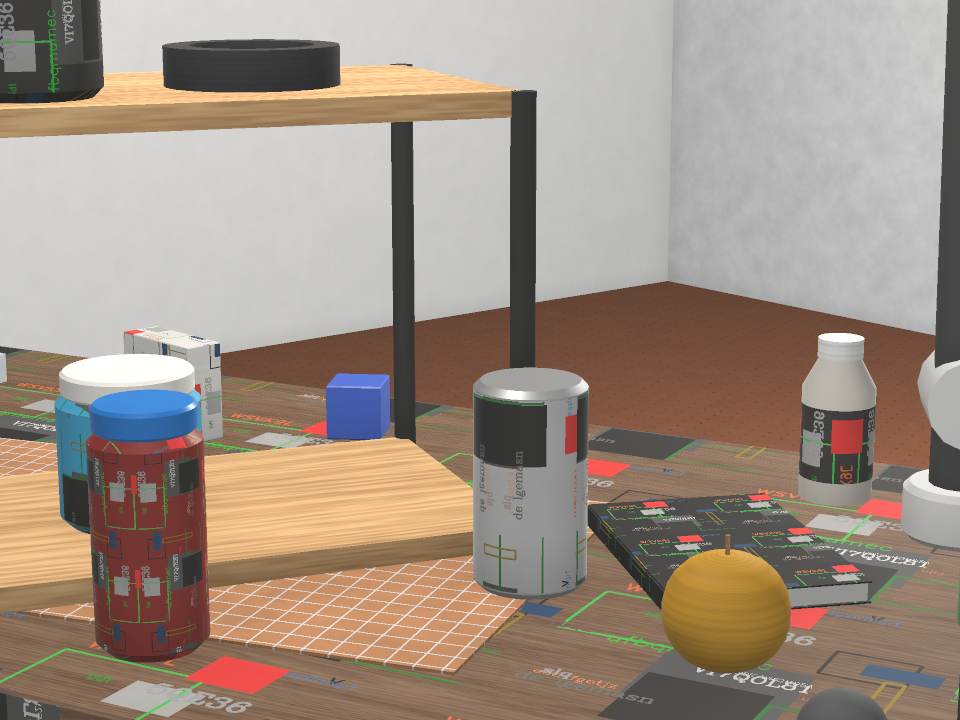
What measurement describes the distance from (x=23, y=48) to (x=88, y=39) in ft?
0.127

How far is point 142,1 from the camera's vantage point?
4.186 meters

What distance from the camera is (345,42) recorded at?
14.890 feet

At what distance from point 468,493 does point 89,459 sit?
323mm

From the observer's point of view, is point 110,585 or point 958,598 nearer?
point 110,585

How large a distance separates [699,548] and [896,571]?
0.119 m

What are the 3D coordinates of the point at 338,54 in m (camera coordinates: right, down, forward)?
(-0.085, -0.183, 1.150)

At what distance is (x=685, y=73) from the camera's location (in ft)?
17.020

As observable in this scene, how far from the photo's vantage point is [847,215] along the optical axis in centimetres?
481.6

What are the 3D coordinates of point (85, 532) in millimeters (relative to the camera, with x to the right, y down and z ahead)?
(-239, 104, 1161)

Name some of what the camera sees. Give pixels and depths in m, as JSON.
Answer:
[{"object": "cube", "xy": [358, 406], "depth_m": 1.426}, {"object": "can", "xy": [530, 482], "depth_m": 1.072}]

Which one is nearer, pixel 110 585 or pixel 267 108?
pixel 110 585

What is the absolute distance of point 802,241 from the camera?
16.225ft

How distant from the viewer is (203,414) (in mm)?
1423

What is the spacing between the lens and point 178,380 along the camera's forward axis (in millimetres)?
1150

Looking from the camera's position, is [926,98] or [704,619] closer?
[704,619]

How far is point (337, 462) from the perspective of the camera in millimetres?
1313

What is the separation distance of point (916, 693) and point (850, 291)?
396.0 cm
